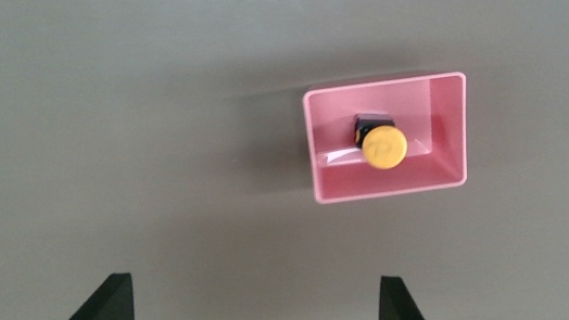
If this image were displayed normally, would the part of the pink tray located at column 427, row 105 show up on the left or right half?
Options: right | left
right
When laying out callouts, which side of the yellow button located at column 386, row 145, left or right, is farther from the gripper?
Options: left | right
right
